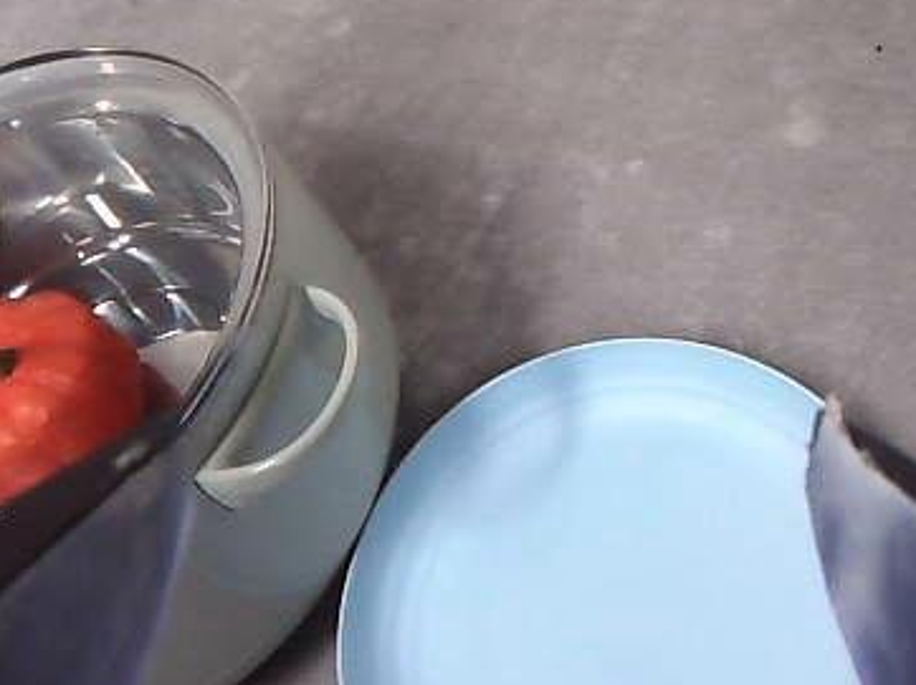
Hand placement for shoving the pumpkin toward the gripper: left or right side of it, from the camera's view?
left
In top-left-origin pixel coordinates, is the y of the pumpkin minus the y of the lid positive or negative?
positive
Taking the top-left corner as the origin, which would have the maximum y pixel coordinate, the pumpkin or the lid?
the pumpkin
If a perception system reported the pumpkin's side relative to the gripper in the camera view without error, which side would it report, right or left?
left
